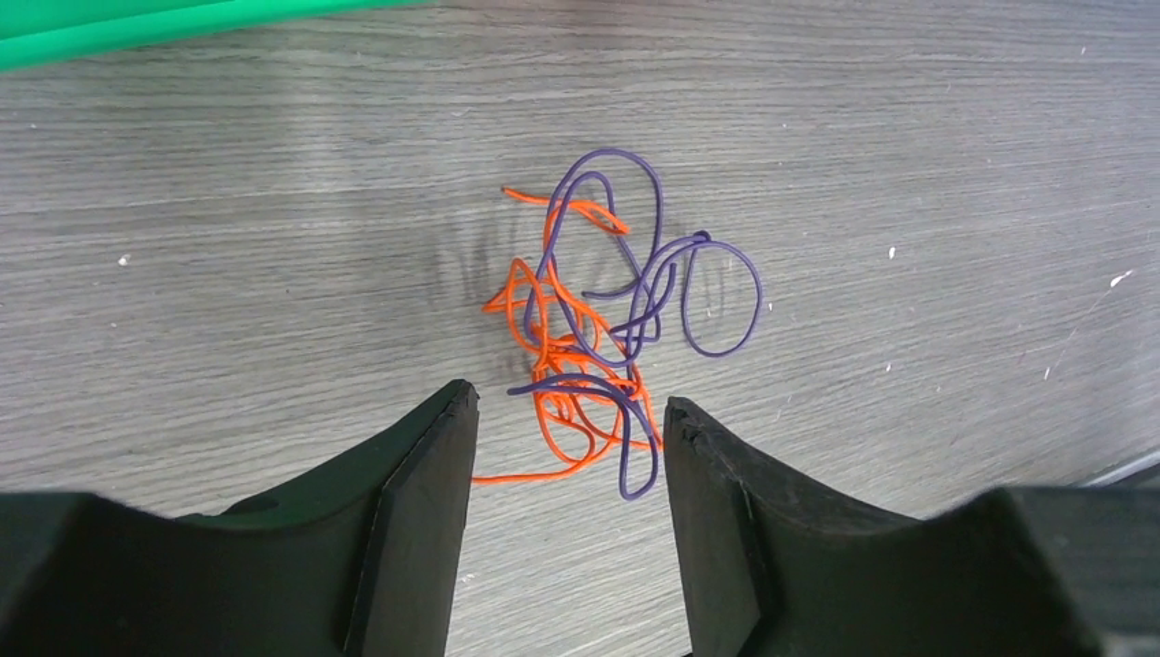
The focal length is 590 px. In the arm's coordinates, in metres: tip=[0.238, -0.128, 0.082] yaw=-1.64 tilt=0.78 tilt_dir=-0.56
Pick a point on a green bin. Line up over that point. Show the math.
Green bin: at (54, 30)
Where the gripper would land: (484, 344)
Error right in the picture ~ -0.101 m
Error up in the picture ~ 0.085 m
Picture right, in the arm's axes = (cos(yaw), sin(yaw)) = (cos(-1.64), sin(-1.64)) = (-0.069, -0.998)
Picture up, in the arm's axes = (-sin(yaw), cos(yaw)) = (0.998, -0.069)
Move = error right * picture right + error up * picture up = -0.101 * (-0.069, -0.998) + 0.085 * (0.998, -0.069) = (0.092, 0.095) m
Target = tip + move = (0.238, -0.128) + (0.092, 0.095) = (0.330, -0.033) m
Length of the move = sqrt(0.092**2 + 0.095**2) = 0.132 m
Lined up before moving (within 0.02 m)? 0.132 >= 0.02, so no
